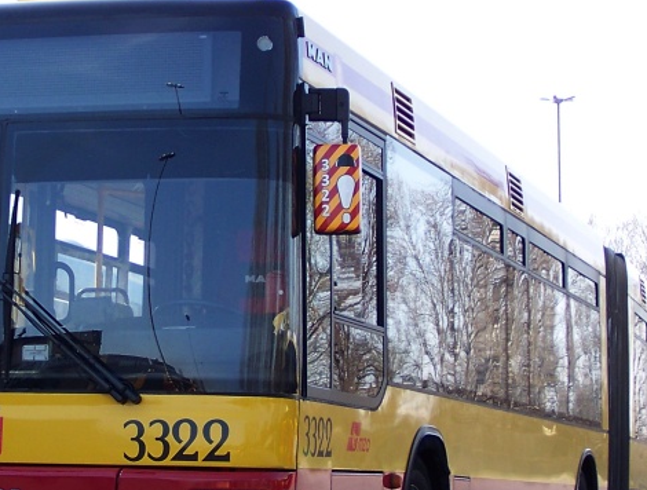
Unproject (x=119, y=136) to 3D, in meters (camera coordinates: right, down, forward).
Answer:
(-1.01, -0.53, 8.97)

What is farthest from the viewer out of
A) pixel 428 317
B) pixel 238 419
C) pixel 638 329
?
pixel 638 329

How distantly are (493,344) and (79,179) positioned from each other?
4.80 meters

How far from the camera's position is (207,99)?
354 inches

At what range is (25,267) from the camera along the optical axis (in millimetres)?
8867

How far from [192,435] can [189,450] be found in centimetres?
7

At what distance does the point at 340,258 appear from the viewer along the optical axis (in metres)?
9.58

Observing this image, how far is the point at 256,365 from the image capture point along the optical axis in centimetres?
866

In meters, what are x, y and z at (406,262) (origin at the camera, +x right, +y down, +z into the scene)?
(0.49, 0.10, 10.86)

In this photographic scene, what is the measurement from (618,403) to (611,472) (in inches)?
31.1

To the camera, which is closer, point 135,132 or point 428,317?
point 135,132

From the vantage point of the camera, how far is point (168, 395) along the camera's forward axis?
8604mm

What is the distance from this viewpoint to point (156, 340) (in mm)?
8693

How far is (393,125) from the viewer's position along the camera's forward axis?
10.9 m

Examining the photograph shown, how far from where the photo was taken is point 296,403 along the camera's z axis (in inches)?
344

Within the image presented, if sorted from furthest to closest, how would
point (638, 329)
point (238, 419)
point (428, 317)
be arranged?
point (638, 329) → point (428, 317) → point (238, 419)

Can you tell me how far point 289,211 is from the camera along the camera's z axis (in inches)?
349

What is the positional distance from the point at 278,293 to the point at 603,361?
362 inches

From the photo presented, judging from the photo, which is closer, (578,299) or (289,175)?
(289,175)

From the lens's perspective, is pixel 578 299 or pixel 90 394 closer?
pixel 90 394

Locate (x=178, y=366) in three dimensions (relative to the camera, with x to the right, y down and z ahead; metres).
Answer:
(-0.69, 0.58, 8.64)

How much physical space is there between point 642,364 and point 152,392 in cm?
1214

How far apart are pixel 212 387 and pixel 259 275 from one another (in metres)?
0.58
